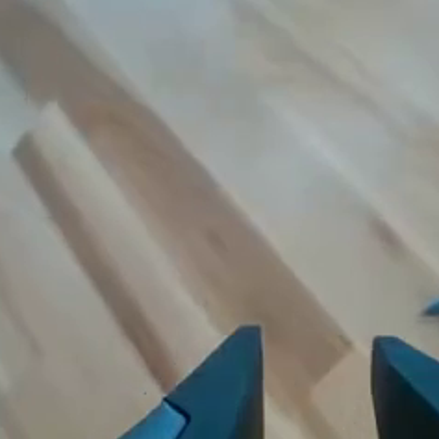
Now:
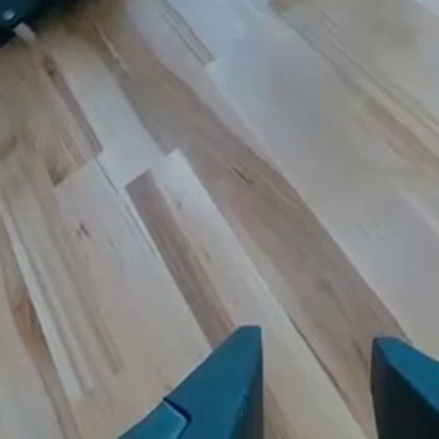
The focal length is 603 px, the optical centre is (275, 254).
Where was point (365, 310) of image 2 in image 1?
[261, 261]
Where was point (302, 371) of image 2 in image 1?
[203, 334]
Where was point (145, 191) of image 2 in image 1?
[30, 156]
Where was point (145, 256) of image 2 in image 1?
[42, 229]
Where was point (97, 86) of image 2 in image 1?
out of view
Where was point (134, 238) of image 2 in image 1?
[29, 210]
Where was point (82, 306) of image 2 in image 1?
out of view
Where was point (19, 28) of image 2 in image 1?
out of view
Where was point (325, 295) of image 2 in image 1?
[214, 246]
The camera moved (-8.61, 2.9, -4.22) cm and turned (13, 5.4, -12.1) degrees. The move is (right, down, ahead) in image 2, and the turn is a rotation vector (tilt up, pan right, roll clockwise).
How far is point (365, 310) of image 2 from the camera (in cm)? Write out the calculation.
Same point in image 1: (261, 261)
Lens distortion: small
Without the rotation = (261, 261) rotated by (-13, -5.4, 12.1) degrees = (187, 391)
Parallax in x = 187 - 365 = -178 px
Pixels from centre = 187 - 275 = -88 px
Depth = (focal length * move right - pixels from centre * move ahead) / parallax = (603 * (-8.61) - (-88) * (-4.22)) / (-178) = (-5191.83 - 371.36) / (-178) = -5563.19 / (-178) = 31.3 cm
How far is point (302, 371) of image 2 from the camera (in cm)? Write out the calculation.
Same point in image 1: (203, 334)
Lens distortion: small
Without the rotation = (203, 334) rotated by (-13, -5.4, 12.1) degrees = (107, 457)
Parallax in x = 107 - 302 = -195 px
Pixels from centre = 107 - 275 = -168 px
Depth = (focal length * move right - pixels from centre * move ahead) / parallax = (603 * (-8.61) - (-168) * (-4.22)) / (-195) = (-5191.83 - 708.96) / (-195) = -5900.79 / (-195) = 30.3 cm
